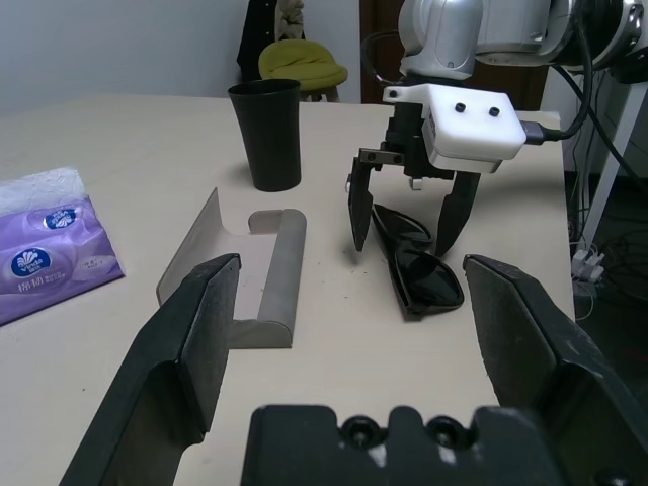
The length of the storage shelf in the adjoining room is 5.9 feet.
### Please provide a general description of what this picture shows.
The picture shows a pale table with a purple tissue pack, a black cup, a grey open case and dark sunglasses, with a second robotic gripper positioned over the sunglasses and another gripper's black fingers in the foreground.

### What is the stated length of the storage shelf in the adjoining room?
5.9 feet

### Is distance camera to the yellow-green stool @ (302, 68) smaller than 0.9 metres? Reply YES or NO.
NO

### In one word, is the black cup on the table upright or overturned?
Upright

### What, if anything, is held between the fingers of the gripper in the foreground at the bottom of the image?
Nothing

